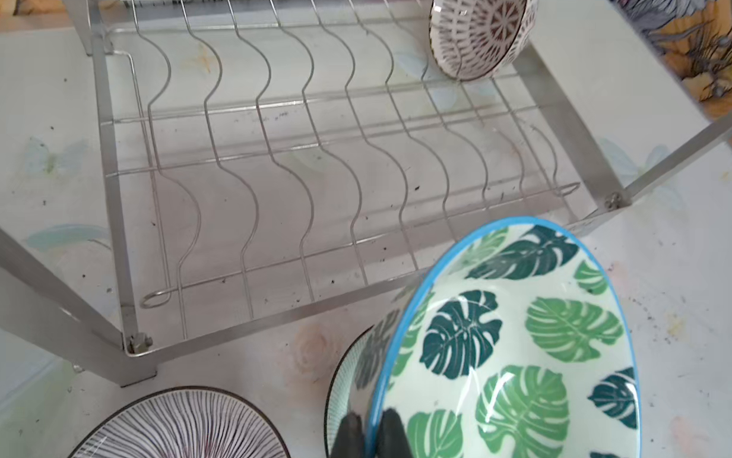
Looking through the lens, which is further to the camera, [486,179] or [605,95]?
[605,95]

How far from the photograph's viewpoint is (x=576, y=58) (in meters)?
0.499

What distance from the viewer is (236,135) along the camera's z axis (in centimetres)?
34.1

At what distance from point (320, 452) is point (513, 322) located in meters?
0.165

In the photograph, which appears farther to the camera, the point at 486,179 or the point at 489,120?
the point at 489,120

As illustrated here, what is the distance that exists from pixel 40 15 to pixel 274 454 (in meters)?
0.421

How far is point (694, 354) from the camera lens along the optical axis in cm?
35.8

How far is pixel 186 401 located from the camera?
215mm

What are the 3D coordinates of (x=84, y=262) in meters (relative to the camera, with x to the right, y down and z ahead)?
(-0.193, 0.021, 0.278)

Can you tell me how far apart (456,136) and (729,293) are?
1.013 feet

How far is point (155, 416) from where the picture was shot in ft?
0.705

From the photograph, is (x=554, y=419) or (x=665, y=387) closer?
(x=554, y=419)

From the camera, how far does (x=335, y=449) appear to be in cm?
8.0

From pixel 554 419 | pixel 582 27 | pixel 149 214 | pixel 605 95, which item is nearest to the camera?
pixel 554 419

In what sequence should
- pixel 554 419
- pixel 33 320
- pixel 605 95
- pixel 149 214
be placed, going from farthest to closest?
pixel 605 95 → pixel 149 214 → pixel 554 419 → pixel 33 320

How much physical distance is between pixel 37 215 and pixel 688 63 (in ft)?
2.666

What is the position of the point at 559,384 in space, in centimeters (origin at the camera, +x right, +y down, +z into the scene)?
(7.7, 5.8, 16.2)

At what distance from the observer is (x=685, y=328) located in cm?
36.7

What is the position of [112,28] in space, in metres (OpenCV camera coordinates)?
(-0.216, -0.160, 0.337)

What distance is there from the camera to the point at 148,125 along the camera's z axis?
32.9cm

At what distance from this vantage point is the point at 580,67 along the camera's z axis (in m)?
0.493

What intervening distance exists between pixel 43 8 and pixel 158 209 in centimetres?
24.3

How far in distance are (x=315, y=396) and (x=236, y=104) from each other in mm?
237
